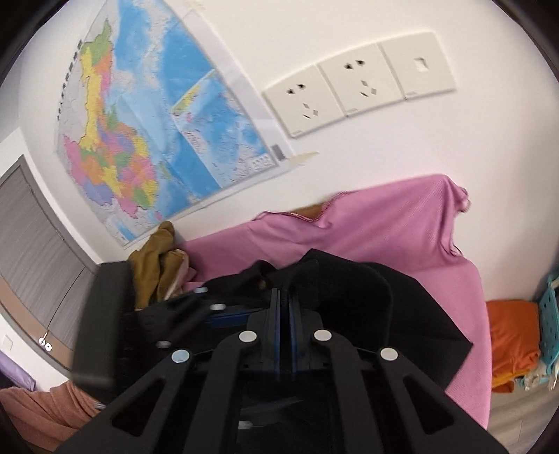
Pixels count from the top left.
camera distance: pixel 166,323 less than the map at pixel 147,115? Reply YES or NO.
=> YES
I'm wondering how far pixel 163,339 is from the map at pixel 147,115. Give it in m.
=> ~0.405 metres
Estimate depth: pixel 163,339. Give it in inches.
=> ~5.6 inches
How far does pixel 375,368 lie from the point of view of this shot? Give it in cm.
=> ~6.0 centimetres
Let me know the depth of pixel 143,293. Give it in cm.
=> ~40.5 centimetres
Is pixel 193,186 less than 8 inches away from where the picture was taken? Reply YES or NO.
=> NO
